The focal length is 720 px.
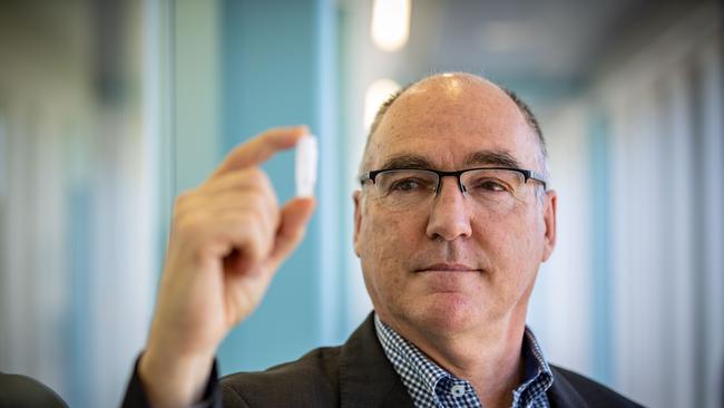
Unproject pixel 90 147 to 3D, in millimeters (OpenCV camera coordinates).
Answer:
(-993, -206, 2631)

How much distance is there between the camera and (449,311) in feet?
4.85

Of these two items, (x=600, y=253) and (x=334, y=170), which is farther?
(x=600, y=253)

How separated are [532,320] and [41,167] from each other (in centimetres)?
711

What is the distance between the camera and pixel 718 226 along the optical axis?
5074mm

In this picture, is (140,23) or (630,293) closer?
(140,23)

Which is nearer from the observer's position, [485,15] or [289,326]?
[289,326]

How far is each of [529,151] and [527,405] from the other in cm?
57

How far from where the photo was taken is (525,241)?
158 centimetres

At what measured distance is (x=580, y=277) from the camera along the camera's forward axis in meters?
7.27

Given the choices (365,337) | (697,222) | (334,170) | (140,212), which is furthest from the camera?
(697,222)

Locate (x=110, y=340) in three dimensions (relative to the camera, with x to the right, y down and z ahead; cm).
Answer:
(-97, 53, 277)

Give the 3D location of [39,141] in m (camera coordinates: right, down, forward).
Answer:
(-1.06, -0.21, 2.37)

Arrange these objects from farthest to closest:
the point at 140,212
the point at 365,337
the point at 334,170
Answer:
the point at 334,170
the point at 140,212
the point at 365,337

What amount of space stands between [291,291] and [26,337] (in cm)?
105

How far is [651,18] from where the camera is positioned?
5309 millimetres

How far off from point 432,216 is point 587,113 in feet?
20.9

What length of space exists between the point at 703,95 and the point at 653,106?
963 mm

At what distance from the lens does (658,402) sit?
19.4 feet

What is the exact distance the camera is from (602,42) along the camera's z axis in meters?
6.06

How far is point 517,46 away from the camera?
6328 millimetres

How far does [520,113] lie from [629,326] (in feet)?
17.2

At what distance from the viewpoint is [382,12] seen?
16.7 feet
